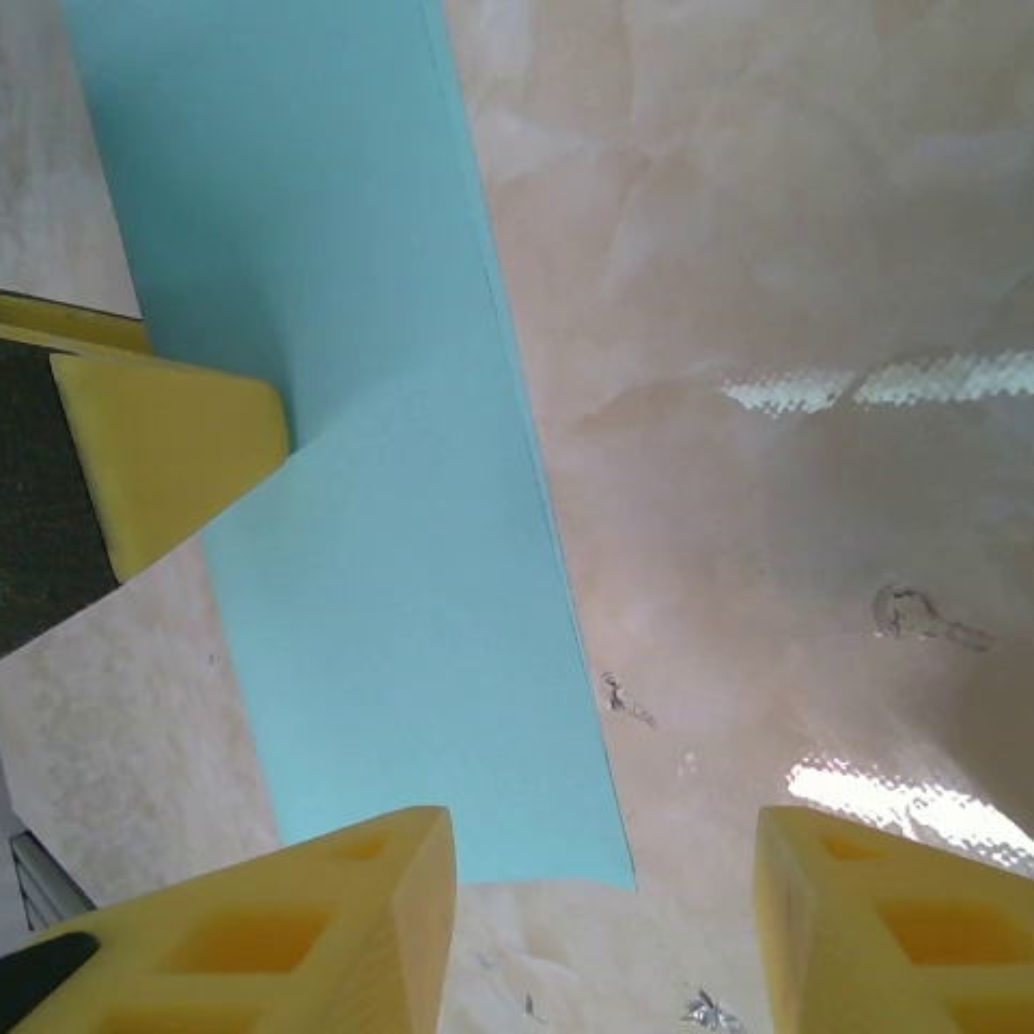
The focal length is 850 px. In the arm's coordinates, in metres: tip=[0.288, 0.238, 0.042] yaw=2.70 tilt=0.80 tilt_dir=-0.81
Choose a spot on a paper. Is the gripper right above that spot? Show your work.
Paper: at (287, 151)
Going straight down, the gripper lands at: (780, 745)
Error right in the image ≈ -0.121 m
Error up in the image ≈ 0.098 m
Image right, in the arm's axes = (cos(yaw), sin(yaw)) = (cos(2.70), sin(2.70)) = (-0.904, 0.427)
Image up, in the arm's axes = (-sin(yaw), cos(yaw)) = (-0.427, -0.904)
Move = error right * image right + error up * image up = -0.121 * (-0.904, 0.427) + 0.098 * (-0.427, -0.904) = (0.068, -0.140) m
Goal = tip + move = (0.288, 0.238) + (0.068, -0.140) = (0.356, 0.098) m
Length of the move = sqrt(0.068^2 + (-0.140)^2) = 0.156 m
Lined up (within 0.02 m)? 0.156 >= 0.02, so no
